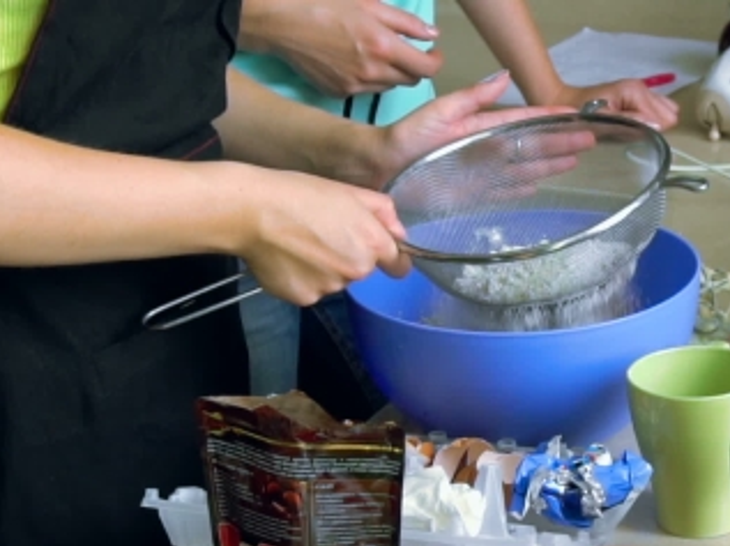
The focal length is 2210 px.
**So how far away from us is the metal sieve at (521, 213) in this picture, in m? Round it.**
1.6 m

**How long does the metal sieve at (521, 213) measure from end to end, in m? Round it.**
0.4 m

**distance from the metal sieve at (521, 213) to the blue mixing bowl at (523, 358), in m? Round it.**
0.2 m

